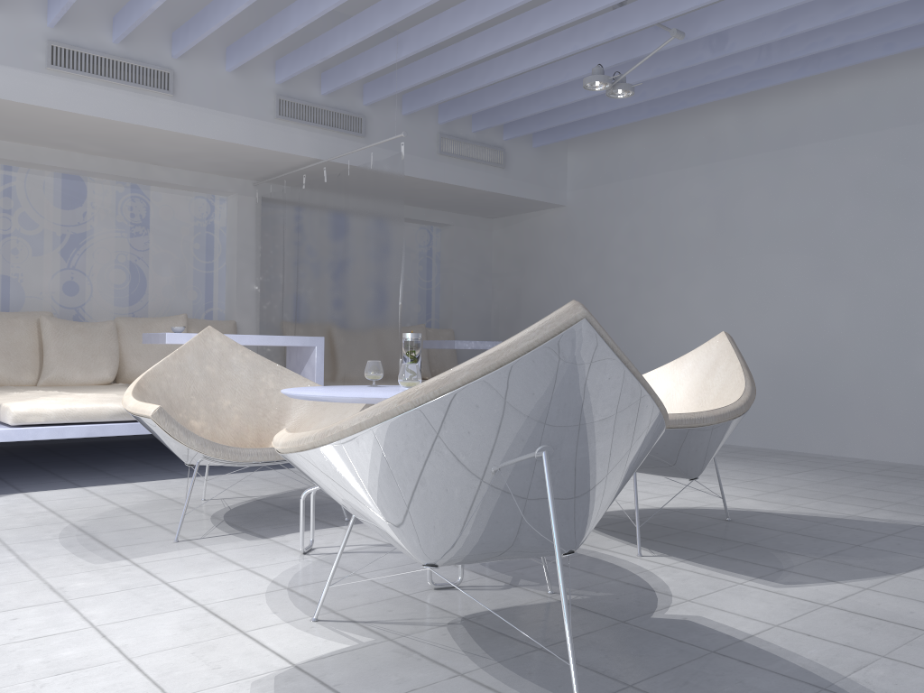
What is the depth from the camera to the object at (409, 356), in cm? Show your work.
Edges: (409, 332), (409, 387)
Physical span across the view ≈ 18.1 cm
Span in pixels = 387 - 332 = 55 px
Focal length ≈ 800 px
Depth = focal length × physical span / span in pixels = 800 × 18.1 / 55 = 263.3 cm
